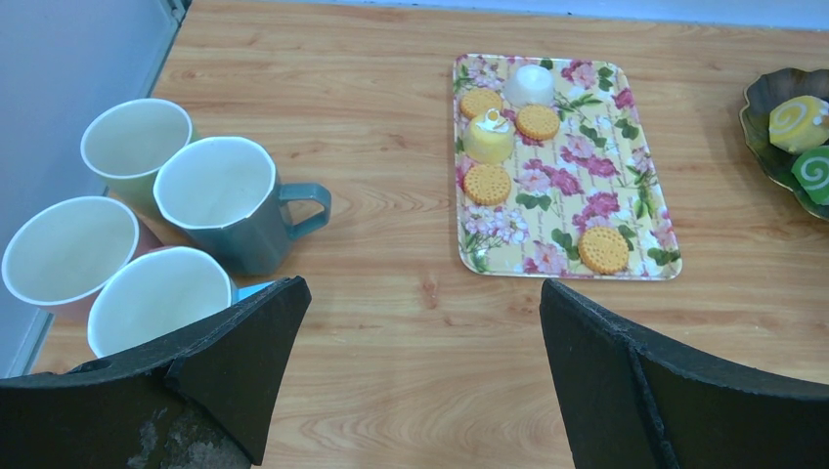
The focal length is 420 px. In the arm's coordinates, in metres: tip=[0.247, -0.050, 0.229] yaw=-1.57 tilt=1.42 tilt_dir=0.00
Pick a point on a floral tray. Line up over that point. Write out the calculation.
Floral tray: at (586, 183)
Going straight down, the gripper lands at: (409, 398)
Offset right in the picture ≈ 0.183 m
Offset up in the picture ≈ 0.217 m
Picture right, in the arm's axes = (cos(yaw), sin(yaw)) = (cos(-1.57), sin(-1.57)) = (0.001, -1.000)
Picture up, in the arm's axes = (-sin(yaw), cos(yaw)) = (1.000, 0.001)
Move = offset right · picture right + offset up · picture up = 0.183 · (0.001, -1.000) + 0.217 · (1.000, 0.001) = (0.217, -0.183) m
Target = tip + move = (0.247, -0.050) + (0.217, -0.183) = (0.464, -0.233) m
Distance to move = √(0.217² + (-0.183)²) = 0.284 m
Lined up before the move (within 0.02 m)? 0.284 ≥ 0.02, so no
